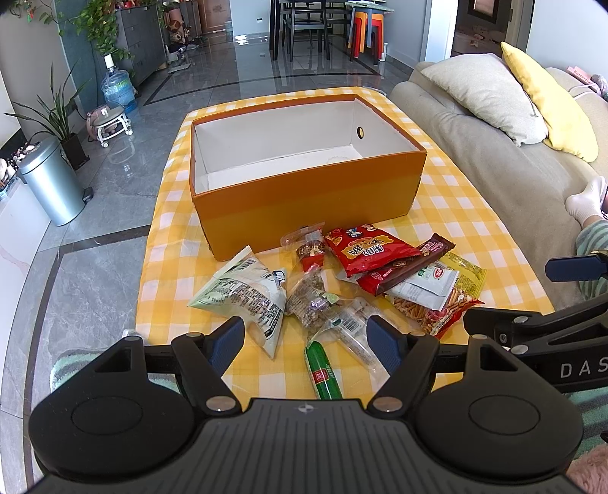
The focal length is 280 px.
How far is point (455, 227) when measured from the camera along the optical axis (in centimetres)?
39.5

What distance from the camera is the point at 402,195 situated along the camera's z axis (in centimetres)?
37.4

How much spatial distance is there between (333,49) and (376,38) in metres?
0.876

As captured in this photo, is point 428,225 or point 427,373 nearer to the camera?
point 427,373

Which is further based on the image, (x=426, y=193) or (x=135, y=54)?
(x=135, y=54)

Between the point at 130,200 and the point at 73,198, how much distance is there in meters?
0.338

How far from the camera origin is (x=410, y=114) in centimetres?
84.0

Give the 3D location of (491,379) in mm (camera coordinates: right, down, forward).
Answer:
(51, 34, 60)

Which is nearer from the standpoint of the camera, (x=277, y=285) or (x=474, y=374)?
(x=474, y=374)

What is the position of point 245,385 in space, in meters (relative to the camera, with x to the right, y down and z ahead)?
(-0.062, 0.136, 0.267)

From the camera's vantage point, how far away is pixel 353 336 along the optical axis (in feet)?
0.936

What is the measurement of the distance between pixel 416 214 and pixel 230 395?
0.408m

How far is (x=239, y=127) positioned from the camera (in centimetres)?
43.2

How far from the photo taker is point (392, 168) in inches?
12.99

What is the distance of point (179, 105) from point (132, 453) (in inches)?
89.38

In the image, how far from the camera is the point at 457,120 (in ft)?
2.263

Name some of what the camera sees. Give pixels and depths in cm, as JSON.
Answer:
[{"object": "box", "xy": [304, 198], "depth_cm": 32.4}]

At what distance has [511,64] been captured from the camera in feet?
1.979
